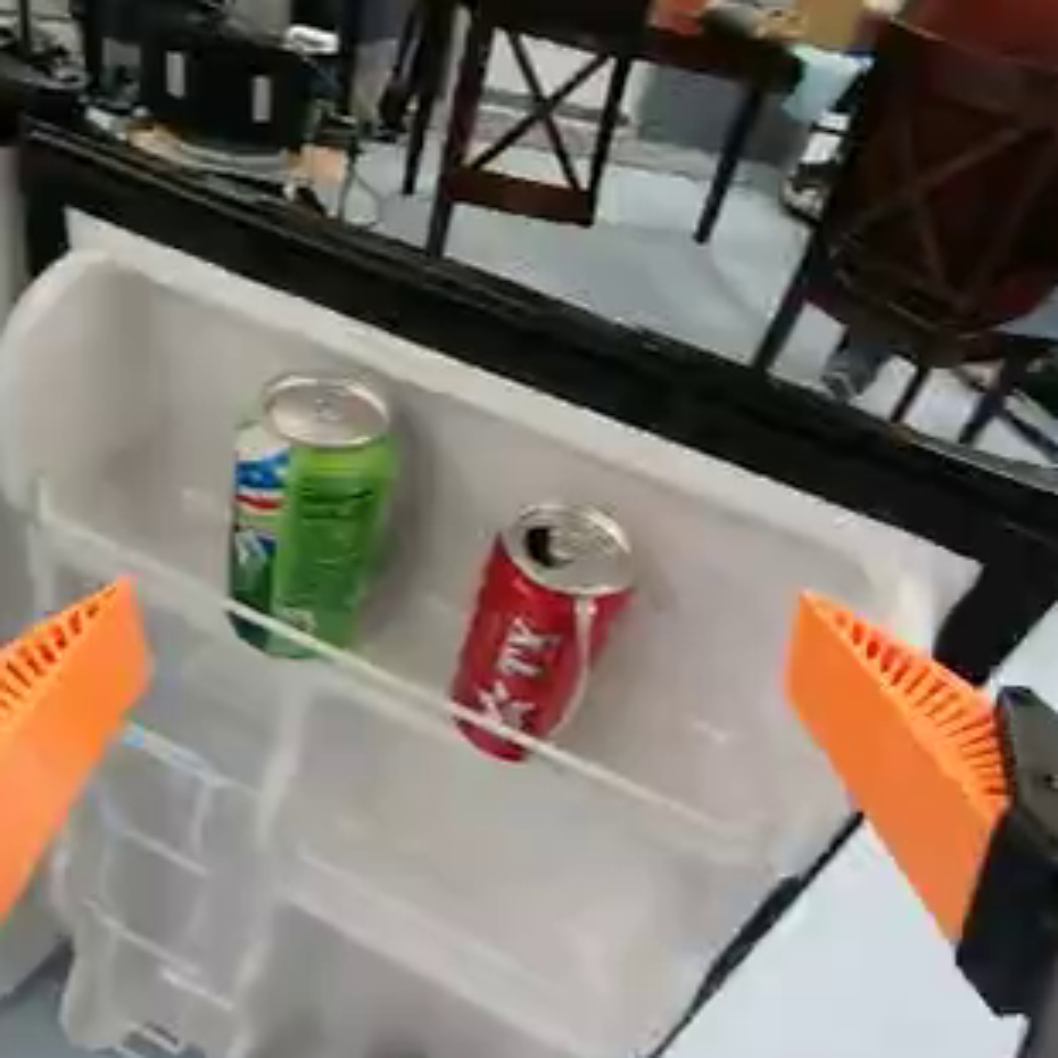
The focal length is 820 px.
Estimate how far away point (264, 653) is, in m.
0.375
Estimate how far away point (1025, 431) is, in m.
2.266
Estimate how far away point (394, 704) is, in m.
0.363
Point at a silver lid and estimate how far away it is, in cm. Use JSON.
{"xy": [568, 547], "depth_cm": 32.4}
